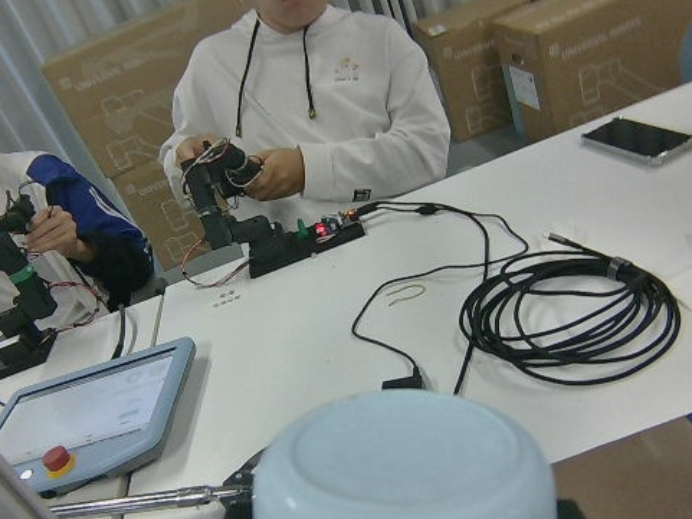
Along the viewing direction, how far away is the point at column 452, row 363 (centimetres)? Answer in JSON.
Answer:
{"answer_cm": 75.1}
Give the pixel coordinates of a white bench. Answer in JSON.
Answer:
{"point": [320, 321]}
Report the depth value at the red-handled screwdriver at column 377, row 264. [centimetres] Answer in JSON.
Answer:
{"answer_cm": null}
